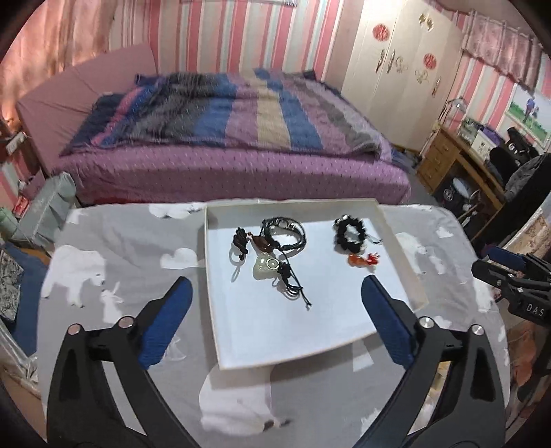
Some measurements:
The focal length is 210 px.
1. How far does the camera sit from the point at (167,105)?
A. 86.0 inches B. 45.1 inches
B
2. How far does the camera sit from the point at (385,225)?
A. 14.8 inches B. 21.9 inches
A
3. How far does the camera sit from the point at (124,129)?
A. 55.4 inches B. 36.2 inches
B
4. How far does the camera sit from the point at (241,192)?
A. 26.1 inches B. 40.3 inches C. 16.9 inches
B
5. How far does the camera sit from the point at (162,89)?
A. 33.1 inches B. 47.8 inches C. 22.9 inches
B
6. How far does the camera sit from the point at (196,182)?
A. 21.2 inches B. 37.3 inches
B
